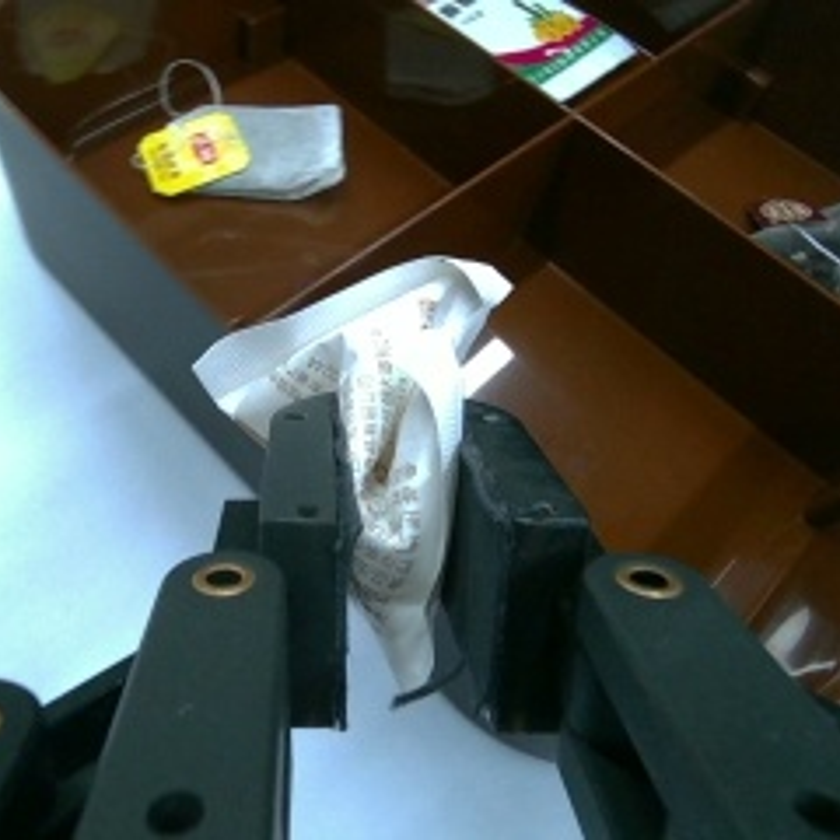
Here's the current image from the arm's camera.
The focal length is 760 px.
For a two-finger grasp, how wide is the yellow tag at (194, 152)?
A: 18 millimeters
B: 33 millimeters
B
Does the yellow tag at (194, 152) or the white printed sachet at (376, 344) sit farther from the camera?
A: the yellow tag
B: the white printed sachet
A
